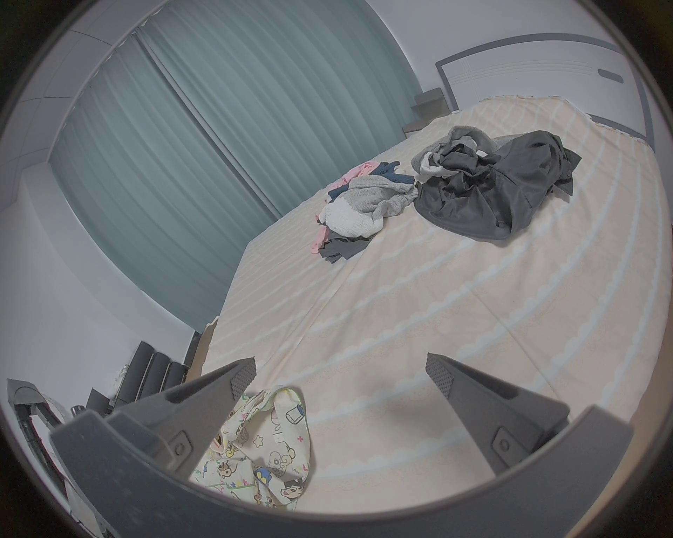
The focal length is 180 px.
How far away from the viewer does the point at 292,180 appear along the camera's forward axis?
1.310 metres

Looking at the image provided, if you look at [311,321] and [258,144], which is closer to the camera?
[311,321]

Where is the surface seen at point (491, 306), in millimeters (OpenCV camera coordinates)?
(205, 49, 191)

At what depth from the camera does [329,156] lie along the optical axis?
1.282m

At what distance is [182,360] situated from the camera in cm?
138.9

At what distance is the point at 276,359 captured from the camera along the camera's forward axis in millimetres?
327

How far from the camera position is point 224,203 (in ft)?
4.126

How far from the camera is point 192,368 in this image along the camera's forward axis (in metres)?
1.381

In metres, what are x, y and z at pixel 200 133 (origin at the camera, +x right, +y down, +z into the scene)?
(-0.982, -0.983, 0.925)

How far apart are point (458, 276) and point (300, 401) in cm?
30.7

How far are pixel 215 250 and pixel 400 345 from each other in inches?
66.81

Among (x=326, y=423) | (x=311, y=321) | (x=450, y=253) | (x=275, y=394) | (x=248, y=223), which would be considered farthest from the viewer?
(x=248, y=223)

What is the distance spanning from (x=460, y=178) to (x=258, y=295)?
2.152 ft

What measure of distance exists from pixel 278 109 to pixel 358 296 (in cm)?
144.5

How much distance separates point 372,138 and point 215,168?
1262mm

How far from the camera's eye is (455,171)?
0.340m

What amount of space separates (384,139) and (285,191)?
939 millimetres

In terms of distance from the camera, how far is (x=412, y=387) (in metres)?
0.184

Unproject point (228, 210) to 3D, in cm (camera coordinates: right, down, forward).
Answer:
(-86.9, -47.5, 129.5)

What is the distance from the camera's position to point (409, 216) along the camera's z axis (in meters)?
0.424

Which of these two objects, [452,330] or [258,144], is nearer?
[452,330]

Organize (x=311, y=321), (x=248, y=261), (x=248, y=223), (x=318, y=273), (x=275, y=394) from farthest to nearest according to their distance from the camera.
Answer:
(x=248, y=223), (x=248, y=261), (x=318, y=273), (x=311, y=321), (x=275, y=394)

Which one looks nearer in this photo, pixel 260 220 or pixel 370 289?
pixel 370 289
